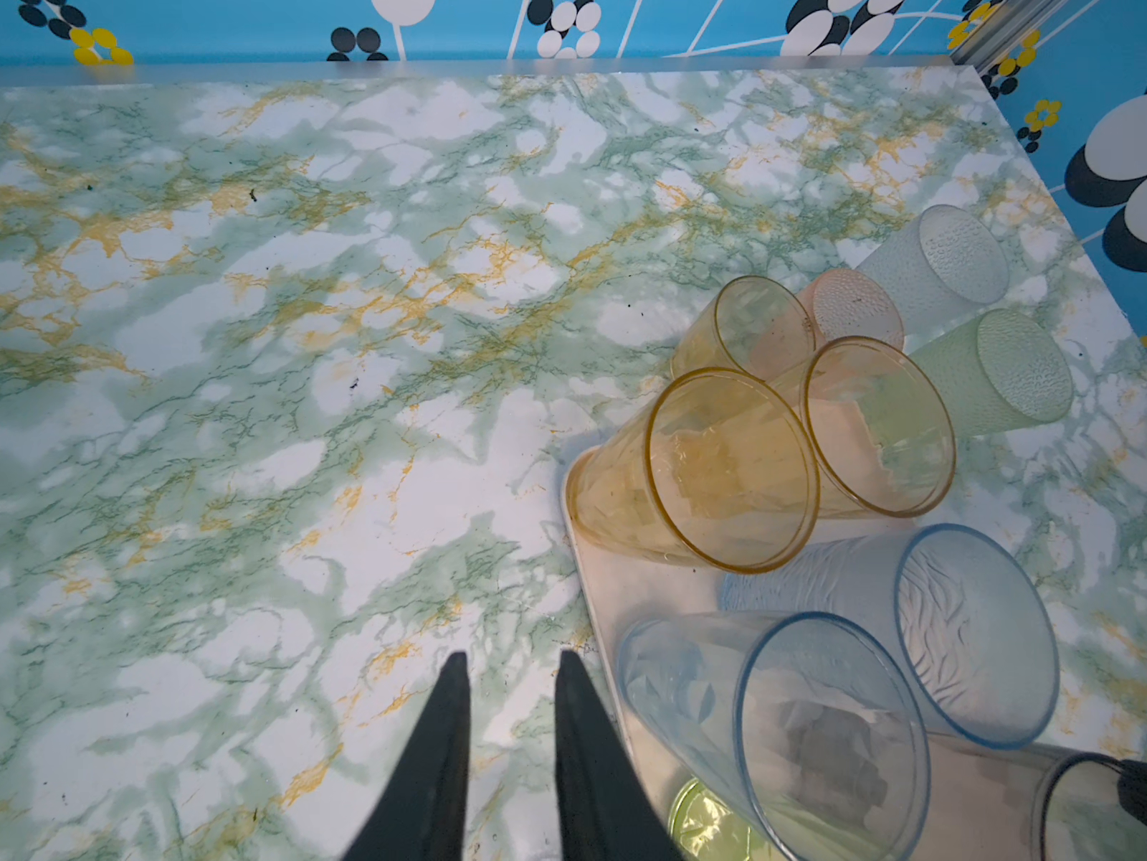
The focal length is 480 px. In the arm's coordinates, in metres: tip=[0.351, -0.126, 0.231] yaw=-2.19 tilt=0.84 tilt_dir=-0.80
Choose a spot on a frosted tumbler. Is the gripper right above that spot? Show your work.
Frosted tumbler: at (955, 584)
Going straight down, the gripper lands at: (435, 620)
Gap right in the image ≈ 0.254 m
Gap up in the image ≈ 0.015 m
Image right, in the arm's axes = (cos(yaw), sin(yaw)) = (cos(-2.19), sin(-2.19)) = (-0.580, -0.814)
Image up, in the arm's axes = (-sin(yaw), cos(yaw)) = (0.814, -0.580)
Move = gap right × image right + gap up × image up = 0.254 × (-0.580, -0.814) + 0.015 × (0.814, -0.580) = (-0.135, -0.215) m
Goal = tip + move = (0.351, -0.126) + (-0.135, -0.215) = (0.216, -0.341) m
Length of the move = √((-0.135)² + (-0.215)²) = 0.254 m
Lined up (within 0.02 m)? 0.254 ≥ 0.02, so no
